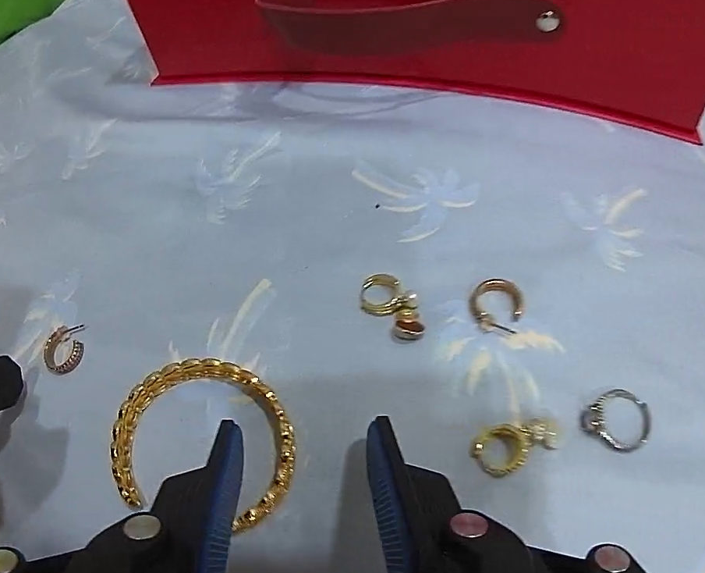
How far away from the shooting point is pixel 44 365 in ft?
0.519

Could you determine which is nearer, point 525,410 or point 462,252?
point 525,410

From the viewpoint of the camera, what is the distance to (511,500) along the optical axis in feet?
0.396

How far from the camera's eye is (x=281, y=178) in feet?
0.664

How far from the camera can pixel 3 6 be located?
1.395ft

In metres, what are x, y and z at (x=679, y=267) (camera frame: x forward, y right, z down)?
(0.160, 0.130, -0.010)

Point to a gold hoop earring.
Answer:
(507,446)

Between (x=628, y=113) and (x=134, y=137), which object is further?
(x=134, y=137)

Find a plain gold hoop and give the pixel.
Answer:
(491, 304)

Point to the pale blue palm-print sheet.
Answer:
[694,261]

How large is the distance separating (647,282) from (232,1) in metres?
0.234

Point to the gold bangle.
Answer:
(203, 444)

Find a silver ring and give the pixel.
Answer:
[616,421]

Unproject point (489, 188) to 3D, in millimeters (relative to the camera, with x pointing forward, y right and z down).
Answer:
(190, 56, -40)

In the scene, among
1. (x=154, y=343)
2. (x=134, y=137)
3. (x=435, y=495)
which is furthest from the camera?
(x=134, y=137)

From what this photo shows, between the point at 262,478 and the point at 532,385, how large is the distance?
0.282ft

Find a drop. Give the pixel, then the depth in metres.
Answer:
[390, 304], 0.159 metres

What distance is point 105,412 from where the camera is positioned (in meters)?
0.145

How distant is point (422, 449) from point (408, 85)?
18.6 cm

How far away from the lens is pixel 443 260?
17.0cm

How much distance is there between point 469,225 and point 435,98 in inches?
3.46

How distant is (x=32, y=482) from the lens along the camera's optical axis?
0.429 ft

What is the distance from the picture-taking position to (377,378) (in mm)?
146
